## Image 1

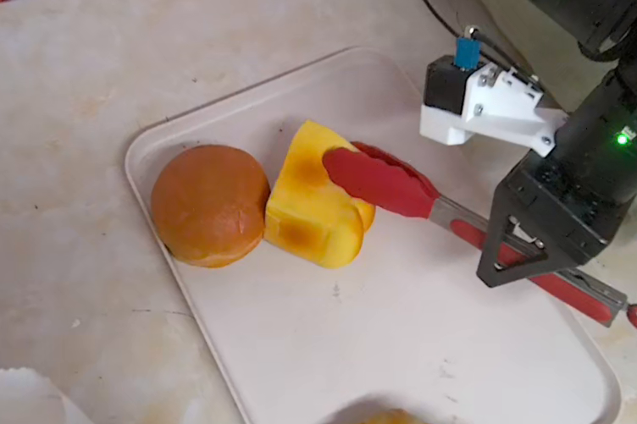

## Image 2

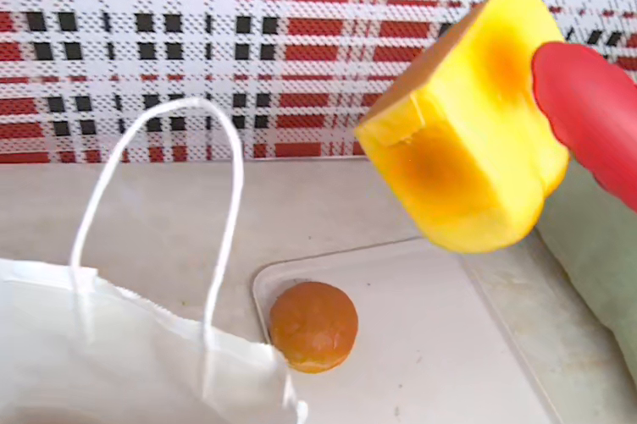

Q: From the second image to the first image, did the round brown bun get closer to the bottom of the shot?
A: No.
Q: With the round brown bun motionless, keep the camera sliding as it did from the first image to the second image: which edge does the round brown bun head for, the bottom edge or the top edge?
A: The bottom edge.
